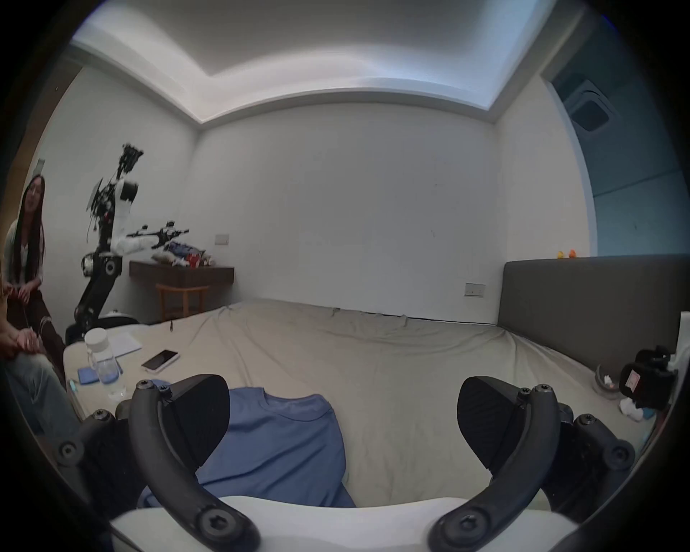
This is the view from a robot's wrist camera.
Question: Estimate the camera's range to the blue short-sleeved shirt located at (283, 448).
Answer: around 26.6 centimetres

Question: Say whether the spot at (514, 214) sits closer to the lens than the spot at (364, 332) does.
Answer: no

Question: Would you say the spot at (257, 437) is behind the spot at (418, 263), depth-wise, from the camera's view?
Answer: no

Question: Estimate depth: the spot at (435, 251).
Answer: around 139.6 centimetres

Question: how far away is the spot at (399, 428) from the camera in this shot
Answer: around 35.5 centimetres

Question: I want to know how far the spot at (458, 115) is from the camera.
Answer: around 128.7 centimetres

Question: Estimate how far the spot at (257, 437) lies from the blue short-sleeved shirt located at (283, 448) in the physical scene.
Answer: around 5.6 centimetres

